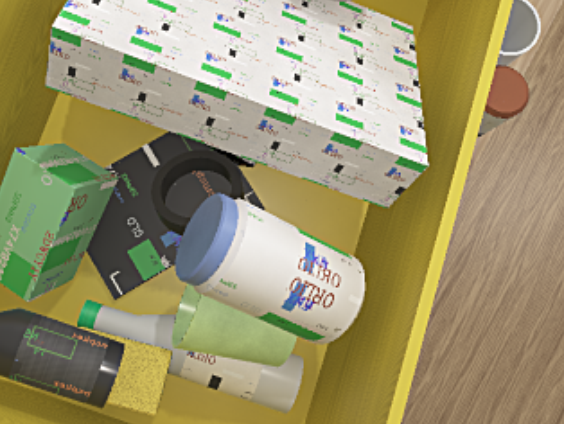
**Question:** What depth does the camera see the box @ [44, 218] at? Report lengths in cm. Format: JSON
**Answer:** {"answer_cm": 48.8}

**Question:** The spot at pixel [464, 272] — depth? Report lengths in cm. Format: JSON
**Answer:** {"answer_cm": 164.2}

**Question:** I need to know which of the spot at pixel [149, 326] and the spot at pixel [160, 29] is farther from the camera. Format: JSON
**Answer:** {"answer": "spot at pixel [149, 326]"}

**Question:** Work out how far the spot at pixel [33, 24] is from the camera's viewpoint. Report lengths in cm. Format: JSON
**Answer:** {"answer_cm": 50.1}

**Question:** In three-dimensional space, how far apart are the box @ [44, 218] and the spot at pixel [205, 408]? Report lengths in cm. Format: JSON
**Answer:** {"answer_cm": 26.9}

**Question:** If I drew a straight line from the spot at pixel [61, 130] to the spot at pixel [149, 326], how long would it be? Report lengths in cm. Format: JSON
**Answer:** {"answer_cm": 25.0}

